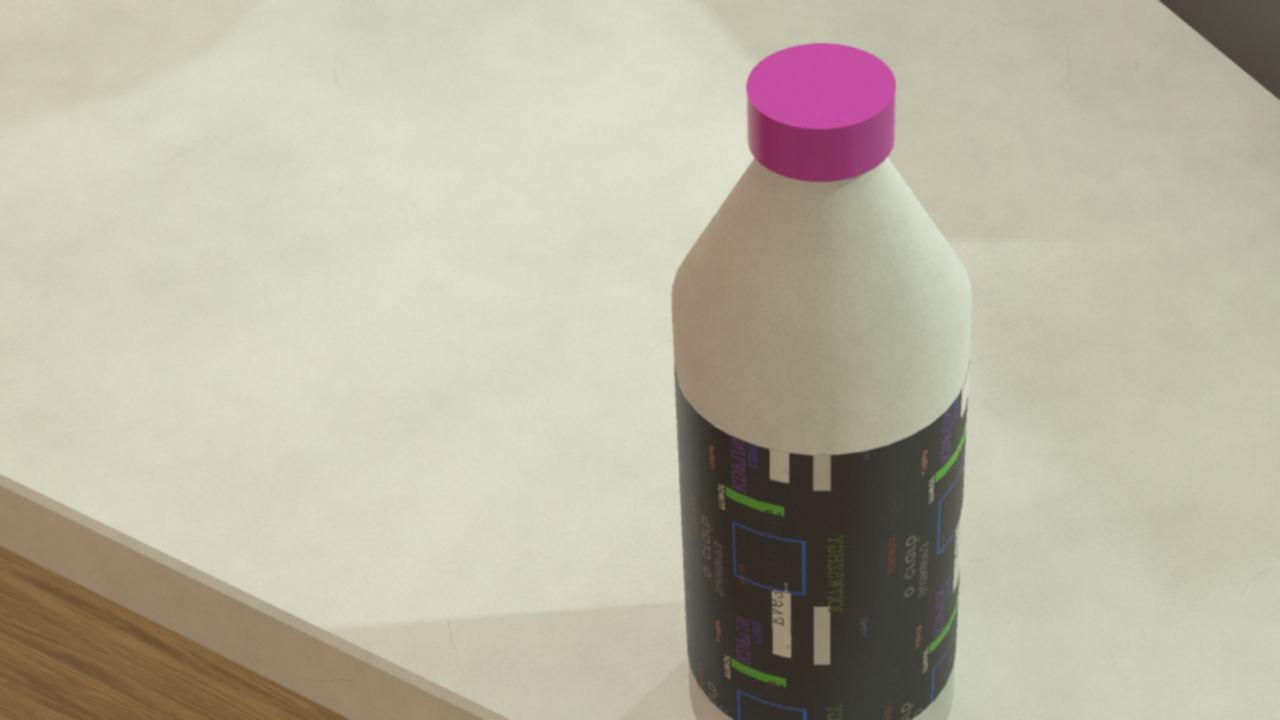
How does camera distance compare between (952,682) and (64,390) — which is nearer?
(952,682)

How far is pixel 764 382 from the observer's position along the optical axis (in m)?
0.557

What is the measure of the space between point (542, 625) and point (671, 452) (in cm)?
7.0

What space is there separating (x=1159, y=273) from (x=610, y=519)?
18.1 centimetres

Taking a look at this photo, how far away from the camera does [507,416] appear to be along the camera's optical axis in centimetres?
73.8

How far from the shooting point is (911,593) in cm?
60.1

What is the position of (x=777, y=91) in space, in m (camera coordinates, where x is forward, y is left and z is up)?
(0.543, -0.027, 0.054)

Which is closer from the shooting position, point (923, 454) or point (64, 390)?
point (923, 454)

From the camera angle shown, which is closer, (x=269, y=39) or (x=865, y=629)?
(x=865, y=629)

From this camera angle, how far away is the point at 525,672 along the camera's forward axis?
666mm

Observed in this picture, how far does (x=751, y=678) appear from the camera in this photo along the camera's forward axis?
2.025 feet

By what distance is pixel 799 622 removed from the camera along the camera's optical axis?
599mm

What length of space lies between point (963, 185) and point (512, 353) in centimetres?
14.9

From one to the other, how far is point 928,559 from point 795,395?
0.064 m

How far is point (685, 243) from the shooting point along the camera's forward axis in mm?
792

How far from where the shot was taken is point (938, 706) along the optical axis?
637 millimetres

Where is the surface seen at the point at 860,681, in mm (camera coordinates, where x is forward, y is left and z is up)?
(612, -50, -72)
